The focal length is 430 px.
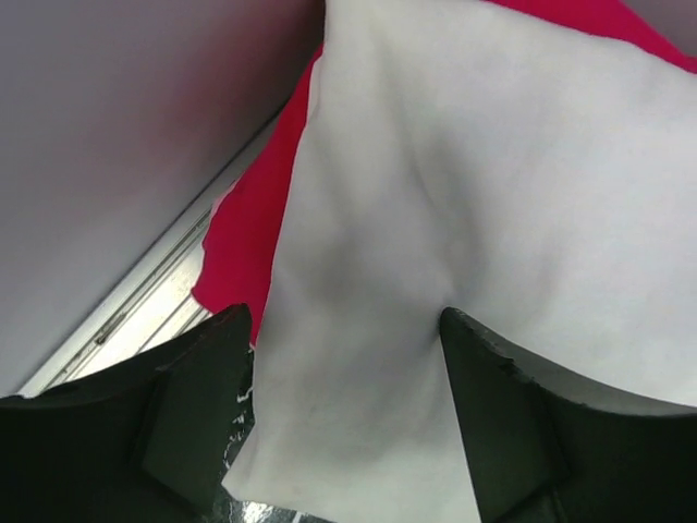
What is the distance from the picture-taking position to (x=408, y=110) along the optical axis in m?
0.145

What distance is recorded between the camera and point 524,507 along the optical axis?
0.083m

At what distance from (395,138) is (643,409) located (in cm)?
10.8

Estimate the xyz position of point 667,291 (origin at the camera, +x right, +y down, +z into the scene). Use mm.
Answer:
(113, 9, 150)

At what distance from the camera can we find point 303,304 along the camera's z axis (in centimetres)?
15.0

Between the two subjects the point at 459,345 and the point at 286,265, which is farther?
the point at 286,265

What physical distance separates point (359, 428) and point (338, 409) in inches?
0.42

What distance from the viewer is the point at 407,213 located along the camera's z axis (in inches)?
5.70

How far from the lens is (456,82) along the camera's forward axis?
0.460ft

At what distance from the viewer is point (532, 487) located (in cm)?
7.9

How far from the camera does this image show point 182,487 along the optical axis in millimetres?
93

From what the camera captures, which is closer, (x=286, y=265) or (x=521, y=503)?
(x=521, y=503)

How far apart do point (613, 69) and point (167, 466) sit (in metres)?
0.174

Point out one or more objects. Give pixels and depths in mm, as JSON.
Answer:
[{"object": "white t-shirt", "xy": [479, 185], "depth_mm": 143}]

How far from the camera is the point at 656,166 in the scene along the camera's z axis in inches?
5.75

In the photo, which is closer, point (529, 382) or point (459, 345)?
point (529, 382)

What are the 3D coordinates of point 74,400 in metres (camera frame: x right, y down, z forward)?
(-0.044, 0.022, 0.067)
